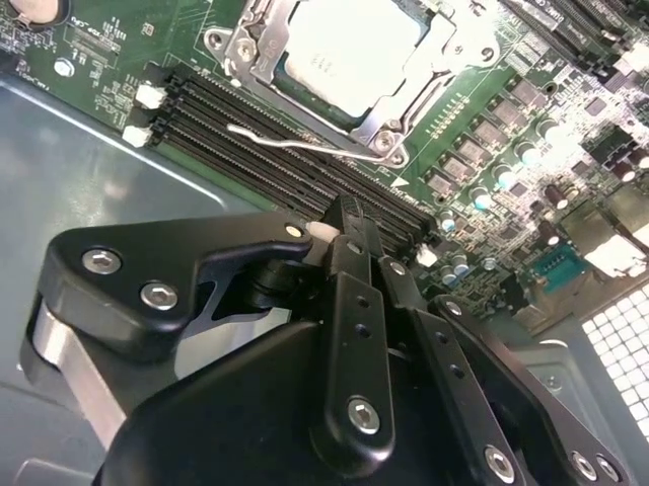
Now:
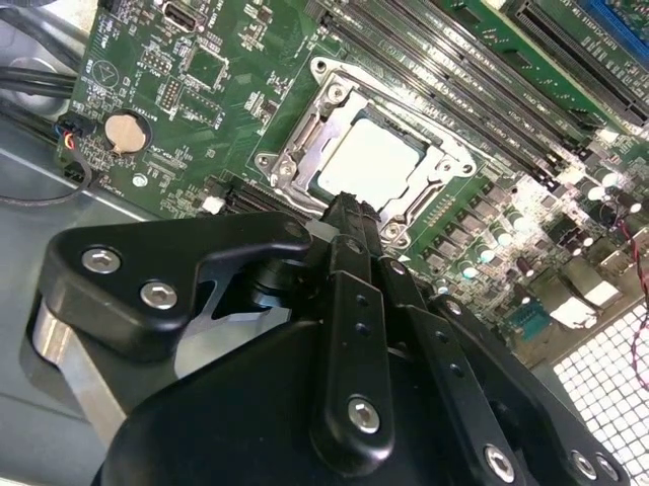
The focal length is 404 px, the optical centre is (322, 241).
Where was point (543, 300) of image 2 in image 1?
[575, 242]
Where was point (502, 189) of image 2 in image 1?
[533, 87]
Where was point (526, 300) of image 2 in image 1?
[554, 240]
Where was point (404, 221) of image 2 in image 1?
[400, 129]
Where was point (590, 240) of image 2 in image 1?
[647, 161]
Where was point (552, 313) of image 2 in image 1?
[587, 256]
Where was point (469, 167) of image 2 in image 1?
[489, 52]
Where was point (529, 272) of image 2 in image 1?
[561, 203]
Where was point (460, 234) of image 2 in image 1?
[473, 148]
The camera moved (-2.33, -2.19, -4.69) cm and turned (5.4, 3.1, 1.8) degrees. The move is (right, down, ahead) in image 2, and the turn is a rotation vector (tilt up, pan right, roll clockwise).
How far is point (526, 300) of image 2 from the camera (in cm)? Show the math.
In image 1: (554, 240)
Lens distortion: small
With the camera's turn undone = (554, 240) rotated by (-5.4, -3.1, -1.8) degrees = (527, 271)
Shift in y = 271 − 300 = -29 px
Pixels from centre = 271 − 241 = 30 px
Depth = (focal length × move down − pixels from centre × move ahead) ÷ shift = (404 × (-2.19) − 30 × (-4.69)) ÷ (-29) = (-884.76 − (-140.7)) ÷ (-29) = -744.06 ÷ (-29) = 25.7 cm
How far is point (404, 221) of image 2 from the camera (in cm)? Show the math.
In image 1: (400, 129)
Lens distortion: small
With the camera's turn undone = (400, 129) rotated by (-5.4, -3.1, -1.8) degrees = (373, 168)
Shift in y = 168 − 221 = -53 px
Pixels from centre = 168 − 241 = -73 px
Depth = (focal length × move down − pixels from centre × move ahead) ÷ shift = (404 × (-2.19) − (-73) × (-4.69)) ÷ (-53) = (-884.76 − 342.37) ÷ (-53) = -1227.13 ÷ (-53) = 23.2 cm
